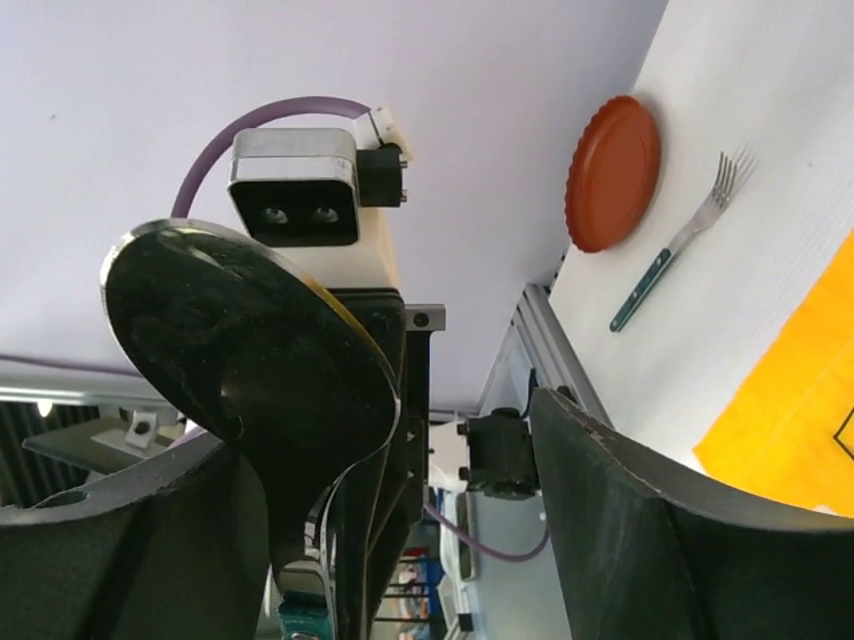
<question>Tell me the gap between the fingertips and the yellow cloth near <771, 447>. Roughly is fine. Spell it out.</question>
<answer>thirty-three centimetres</answer>
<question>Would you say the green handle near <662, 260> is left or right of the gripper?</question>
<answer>right</answer>
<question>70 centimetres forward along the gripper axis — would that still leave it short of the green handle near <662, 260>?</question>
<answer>no</answer>
